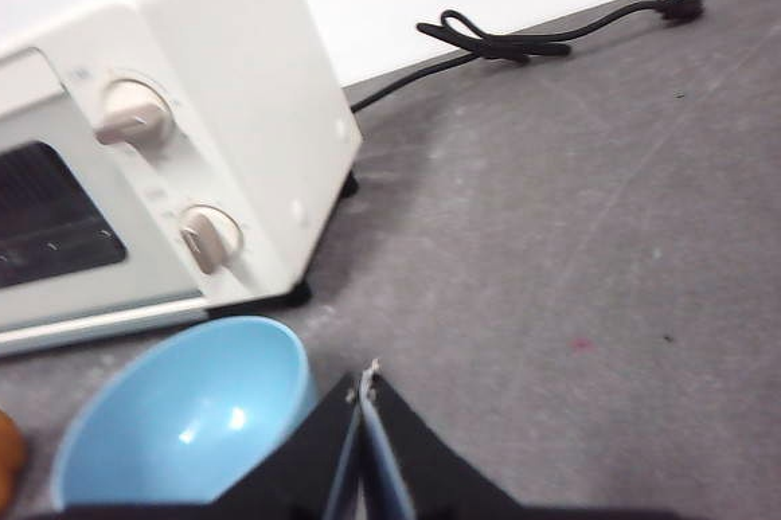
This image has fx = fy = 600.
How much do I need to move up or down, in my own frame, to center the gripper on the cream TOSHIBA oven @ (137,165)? up 0.6 cm
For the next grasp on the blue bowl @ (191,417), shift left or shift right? left
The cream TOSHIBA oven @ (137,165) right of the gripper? no
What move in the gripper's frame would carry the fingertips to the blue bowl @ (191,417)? left 9.1 cm, down 11.8 cm and forward 15.9 cm
